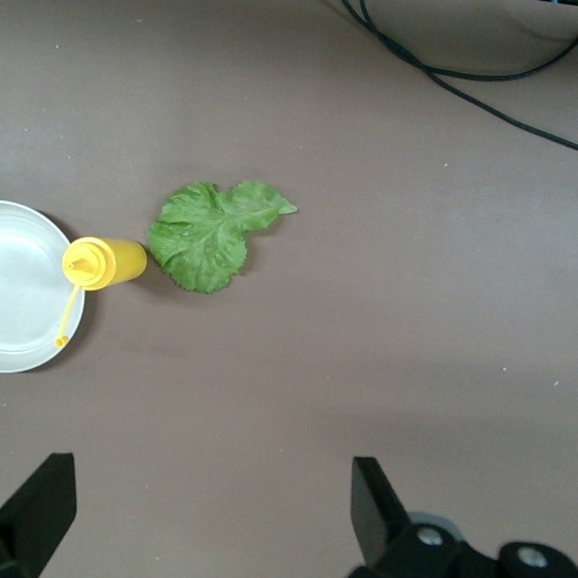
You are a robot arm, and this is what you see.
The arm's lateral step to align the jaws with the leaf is 3.7 cm to the left.
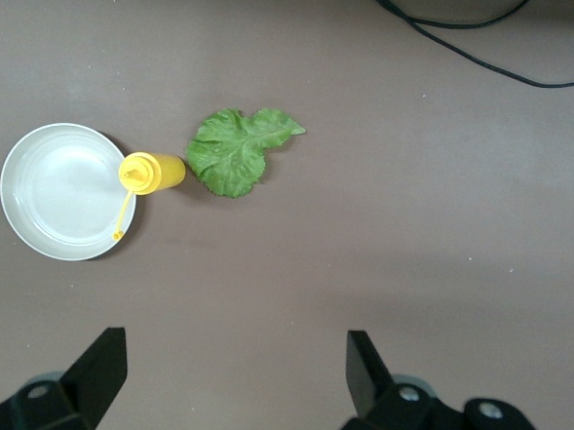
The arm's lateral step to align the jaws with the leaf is 3.4 cm to the left.
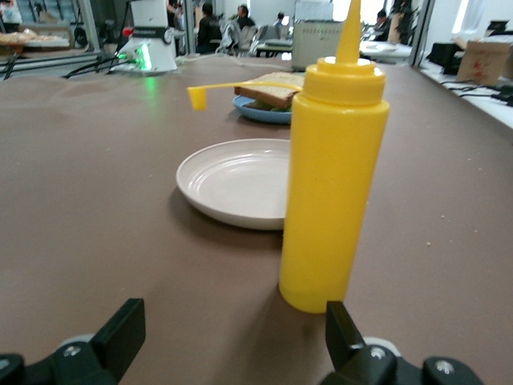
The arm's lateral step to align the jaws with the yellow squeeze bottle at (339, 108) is 4.7 cm to the right.
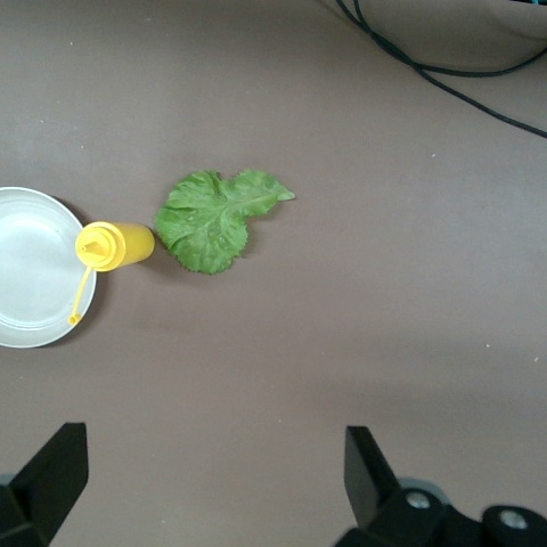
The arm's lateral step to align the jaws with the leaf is 3.7 cm to the left.
